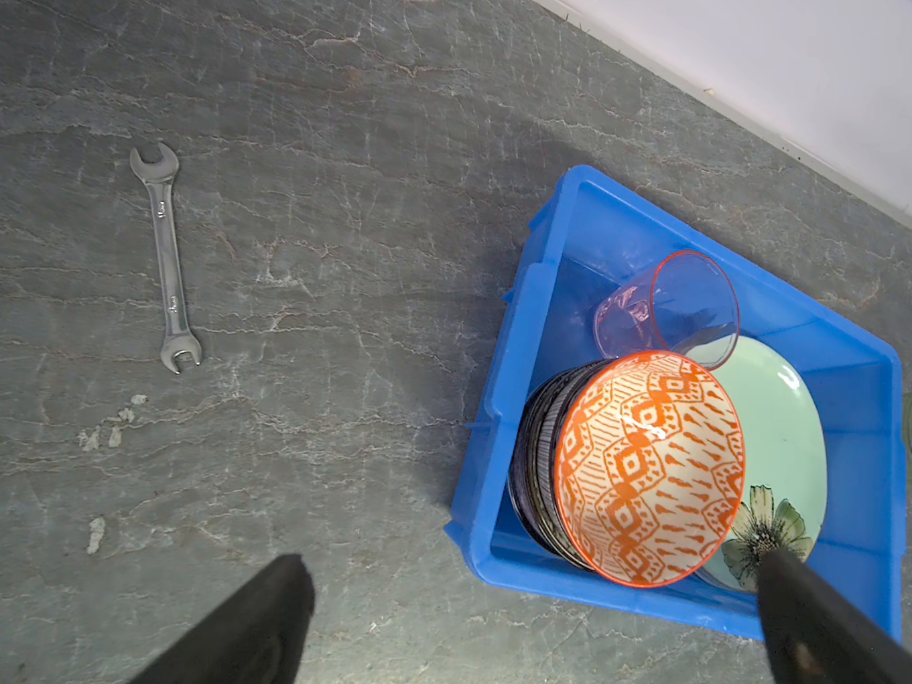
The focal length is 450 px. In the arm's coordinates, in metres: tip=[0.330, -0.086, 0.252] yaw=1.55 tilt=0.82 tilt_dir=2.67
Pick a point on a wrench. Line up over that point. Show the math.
Wrench: at (169, 262)
Where the gripper would land: (367, 492)
Gap right in the image ~ -0.128 m
Gap up in the image ~ 0.132 m
Image right, in the arm's axes = (cos(yaw), sin(yaw)) = (cos(1.55), sin(1.55)) = (0.021, 1.000)
Image up, in the arm's axes = (-sin(yaw), cos(yaw)) = (-1.000, 0.021)
Move = gap right * image right + gap up * image up = -0.128 * (0.021, 1.000) + 0.132 * (-1.000, 0.021) = (-0.135, -0.125) m
Target = tip + move = (0.330, -0.086) + (-0.135, -0.125) = (0.195, -0.211) m
Distance to move = sqrt((-0.135)**2 + (-0.125)**2) = 0.184 m
Lined up to begin with (within 0.02 m)? 0.184 >= 0.02, so no
